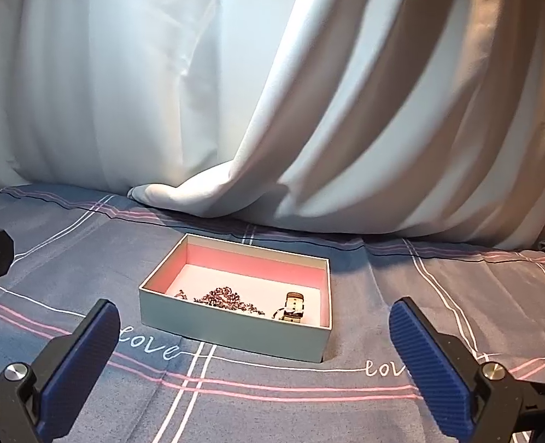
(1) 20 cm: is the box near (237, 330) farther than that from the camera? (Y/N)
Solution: Y
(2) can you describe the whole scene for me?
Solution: an open box with a pink inside sits on a blue-grey cloth with pink and white lines and the word "love" on it. inside the box are a gold-coloured watch and a small pile of reddish beads or chain. a pale curtain hangs behind it, and two dark gripper fingers with blue pads come in from the sides.
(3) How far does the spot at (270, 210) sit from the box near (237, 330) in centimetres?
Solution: approx. 28.3 cm
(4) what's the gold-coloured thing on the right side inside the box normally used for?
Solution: telling the time
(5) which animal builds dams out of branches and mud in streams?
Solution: a beaver
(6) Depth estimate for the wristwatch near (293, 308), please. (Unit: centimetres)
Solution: approx. 33.3 cm
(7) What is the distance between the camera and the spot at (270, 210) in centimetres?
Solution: approx. 57.7 cm
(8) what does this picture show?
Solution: a robot gripper facing an open box that holds a watch and a reddish beaded or chain-like item, on a patterned cloth in front of a pale curtain.
